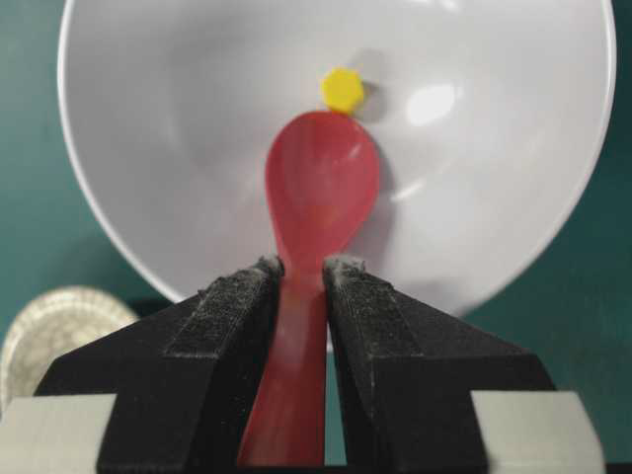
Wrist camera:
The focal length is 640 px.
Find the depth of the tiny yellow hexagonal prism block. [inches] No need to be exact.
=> 8 in.
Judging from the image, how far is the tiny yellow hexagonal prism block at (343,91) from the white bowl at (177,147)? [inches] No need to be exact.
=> 2 in.
